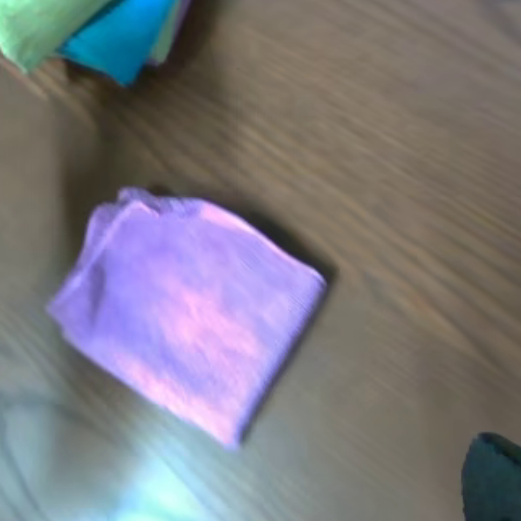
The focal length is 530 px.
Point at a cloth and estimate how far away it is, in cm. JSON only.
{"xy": [183, 304], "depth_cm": 33.9}
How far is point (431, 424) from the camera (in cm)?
32.9
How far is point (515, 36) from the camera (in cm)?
38.7
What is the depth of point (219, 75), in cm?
42.5
